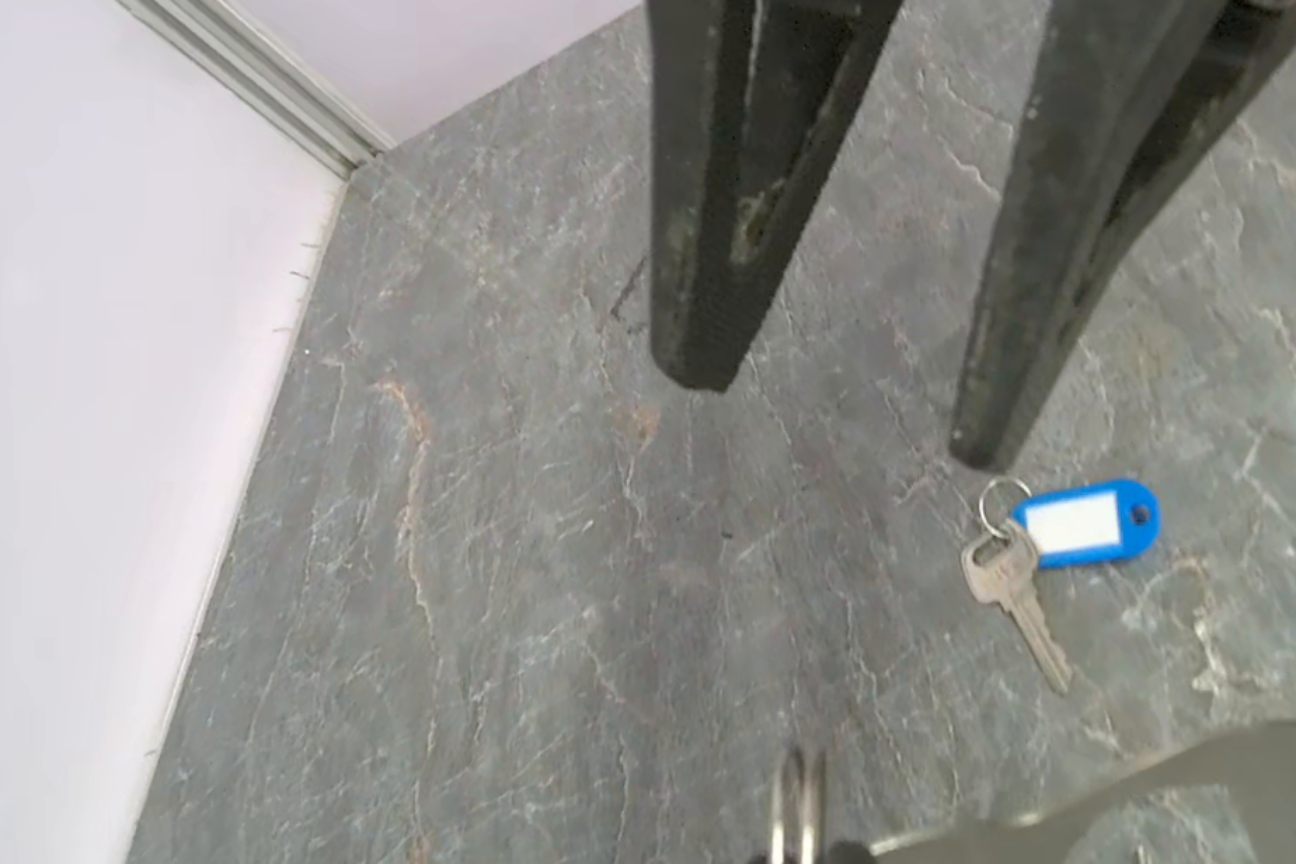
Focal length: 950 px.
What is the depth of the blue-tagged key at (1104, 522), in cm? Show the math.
Actual size ≈ 3.8 cm
Endpoints: (1031, 537), (1159, 512)
Apparent size = √((1159 − 1031)² + (537 − 512)²) = 130 px
Depth = focal length × actual size ÷ apparent size = 950 × 3.8 ÷ 130 = 27.8 cm
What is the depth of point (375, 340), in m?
0.575
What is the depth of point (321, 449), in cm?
54.7
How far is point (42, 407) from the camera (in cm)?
52.6
